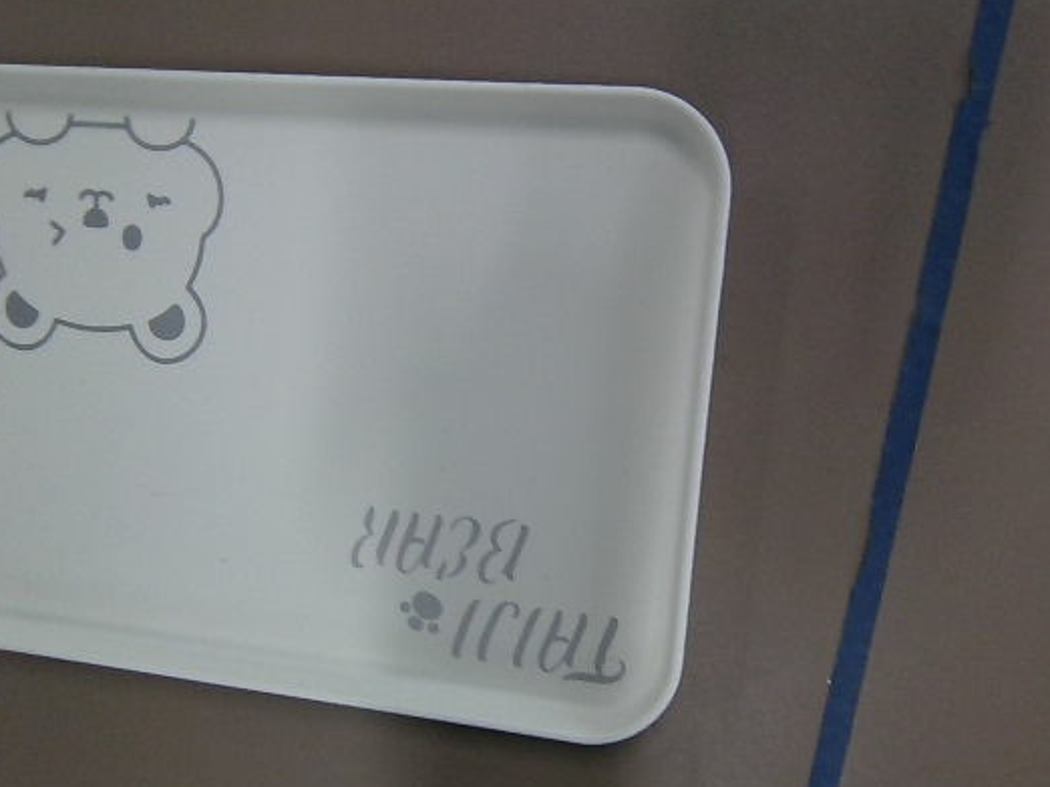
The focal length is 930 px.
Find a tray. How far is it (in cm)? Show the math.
Location: (322, 395)
Edge pixels: (294, 694), (321, 77)
Size in pixels = sqrt((321 - 294)^2 + (694 - 77)^2) = 618 px
Real size ≈ 22.5 cm
Distance = focal length * real size / size in pixels = 930 * 22.5 / 618 = 33.9 cm
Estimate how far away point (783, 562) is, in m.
0.32
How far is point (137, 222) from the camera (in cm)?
34.9
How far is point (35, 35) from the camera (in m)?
0.35
